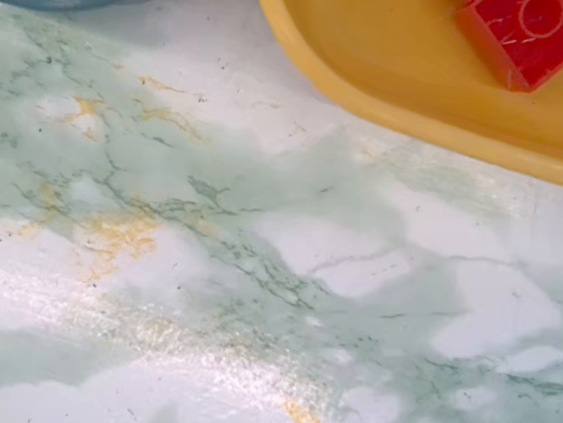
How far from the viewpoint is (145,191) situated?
218 mm

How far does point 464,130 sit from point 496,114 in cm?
6.5

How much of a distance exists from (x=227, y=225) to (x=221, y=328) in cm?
3.9

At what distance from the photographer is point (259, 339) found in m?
0.23

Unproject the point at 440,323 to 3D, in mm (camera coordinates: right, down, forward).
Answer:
(58, 39, 224)

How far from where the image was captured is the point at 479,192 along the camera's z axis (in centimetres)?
21.5

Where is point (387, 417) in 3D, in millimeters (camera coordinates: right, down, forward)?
(40, 75, 230)

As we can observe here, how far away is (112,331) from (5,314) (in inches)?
1.84

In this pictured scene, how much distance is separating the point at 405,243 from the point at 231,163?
7.0 cm

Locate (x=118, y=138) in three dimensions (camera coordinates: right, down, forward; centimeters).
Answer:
(-6.3, -2.6, 21.5)

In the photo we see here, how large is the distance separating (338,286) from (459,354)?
0.165 feet

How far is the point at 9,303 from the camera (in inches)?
8.92

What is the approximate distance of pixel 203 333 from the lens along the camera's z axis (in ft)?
0.74

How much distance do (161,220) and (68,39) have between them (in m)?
0.07

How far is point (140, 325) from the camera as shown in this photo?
0.743 feet

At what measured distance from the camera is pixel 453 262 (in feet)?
0.72

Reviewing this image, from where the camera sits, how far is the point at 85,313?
226 millimetres

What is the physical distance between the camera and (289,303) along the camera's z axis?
224 millimetres
